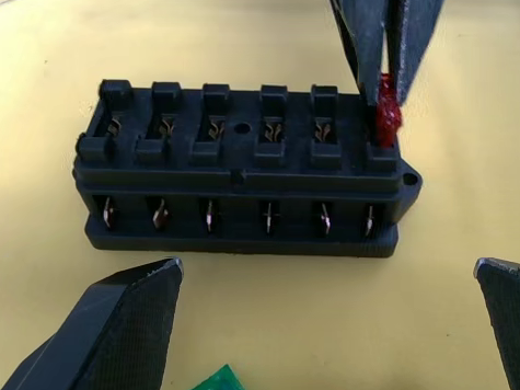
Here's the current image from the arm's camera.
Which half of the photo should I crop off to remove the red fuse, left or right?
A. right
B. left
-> A.
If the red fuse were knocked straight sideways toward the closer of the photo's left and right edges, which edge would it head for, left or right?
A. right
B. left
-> A.
